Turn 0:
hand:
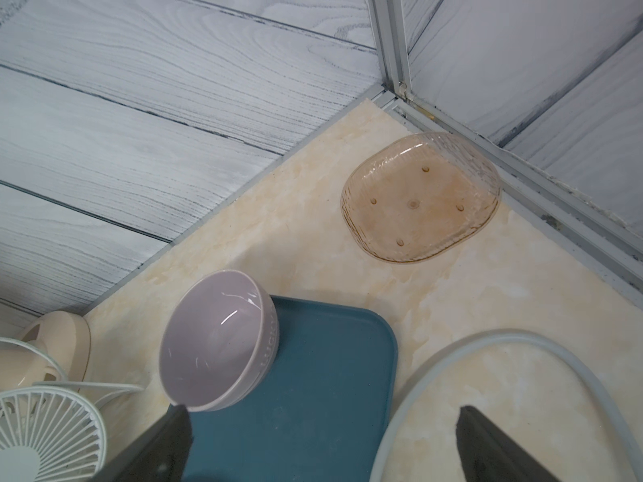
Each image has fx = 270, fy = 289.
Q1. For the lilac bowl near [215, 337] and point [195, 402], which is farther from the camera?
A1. the lilac bowl near [215, 337]

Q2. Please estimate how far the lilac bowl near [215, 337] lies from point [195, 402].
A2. 67 millimetres

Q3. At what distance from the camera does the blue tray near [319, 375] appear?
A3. 238 millimetres

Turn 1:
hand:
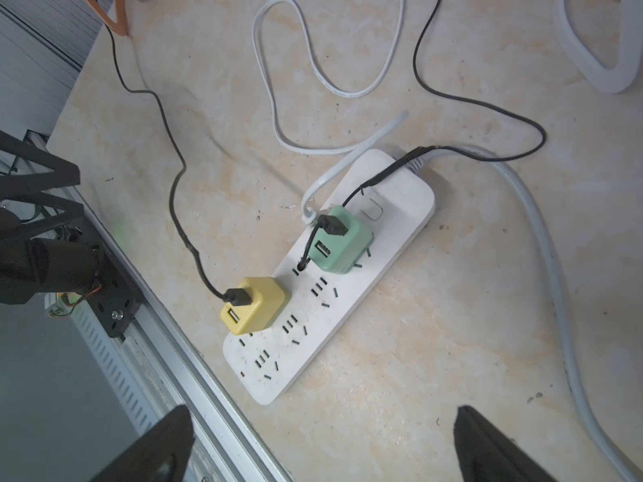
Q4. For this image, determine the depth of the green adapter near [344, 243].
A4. 179 millimetres

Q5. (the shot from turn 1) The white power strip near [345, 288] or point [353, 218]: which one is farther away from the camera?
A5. the white power strip near [345, 288]

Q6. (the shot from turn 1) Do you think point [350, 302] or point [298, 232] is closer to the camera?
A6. point [350, 302]

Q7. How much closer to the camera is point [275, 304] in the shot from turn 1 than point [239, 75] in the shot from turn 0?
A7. 137 millimetres

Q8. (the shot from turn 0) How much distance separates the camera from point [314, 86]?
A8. 394 millimetres

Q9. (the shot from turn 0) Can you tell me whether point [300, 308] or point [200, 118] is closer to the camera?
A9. point [300, 308]

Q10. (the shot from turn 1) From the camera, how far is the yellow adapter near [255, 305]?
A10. 196 millimetres

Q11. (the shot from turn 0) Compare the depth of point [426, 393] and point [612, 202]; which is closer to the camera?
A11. point [426, 393]

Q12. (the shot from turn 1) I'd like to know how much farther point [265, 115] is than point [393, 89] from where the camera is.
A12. 54 millimetres

